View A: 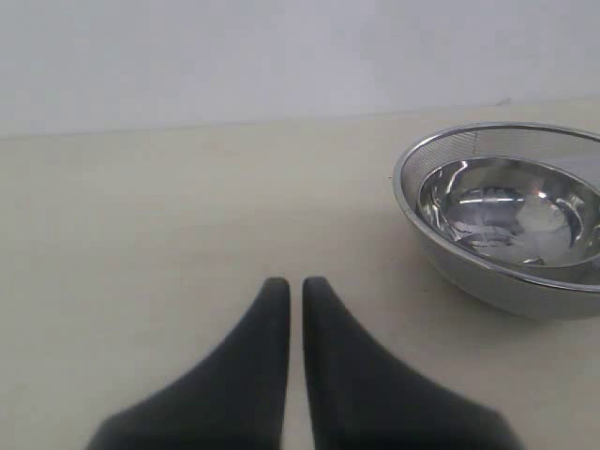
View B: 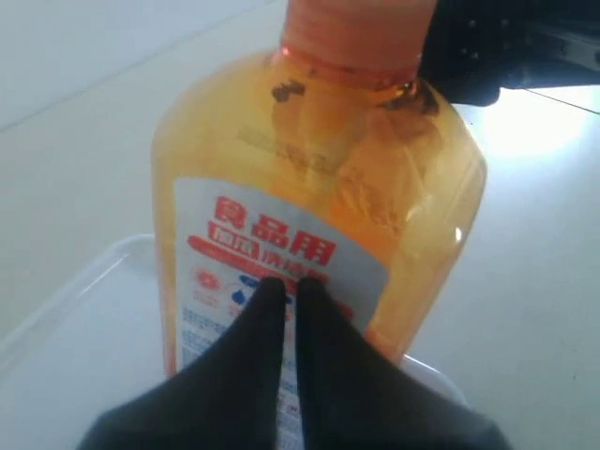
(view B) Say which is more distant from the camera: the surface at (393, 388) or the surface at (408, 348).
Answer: The surface at (408, 348).
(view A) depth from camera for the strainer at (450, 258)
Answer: 32.2 centimetres.
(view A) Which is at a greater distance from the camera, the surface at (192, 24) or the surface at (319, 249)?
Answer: The surface at (192, 24).
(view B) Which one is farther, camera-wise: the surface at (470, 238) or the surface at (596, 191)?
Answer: The surface at (596, 191).
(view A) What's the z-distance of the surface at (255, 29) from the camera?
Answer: 61.3 centimetres.
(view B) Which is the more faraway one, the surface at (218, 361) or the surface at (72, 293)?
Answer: The surface at (72, 293).
